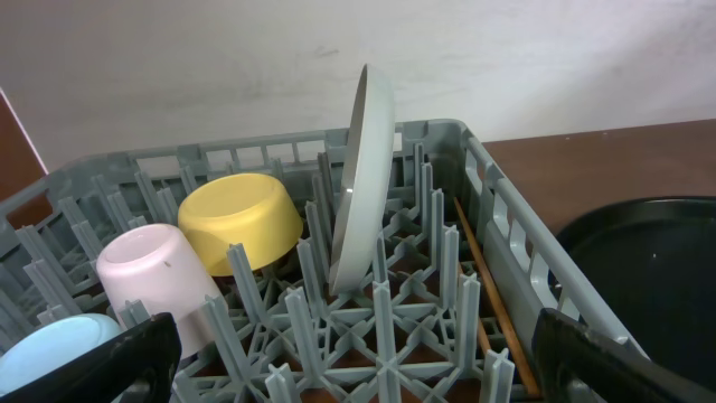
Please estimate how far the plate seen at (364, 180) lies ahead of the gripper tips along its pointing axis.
0.125 metres
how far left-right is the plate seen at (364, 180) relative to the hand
0.003 metres right
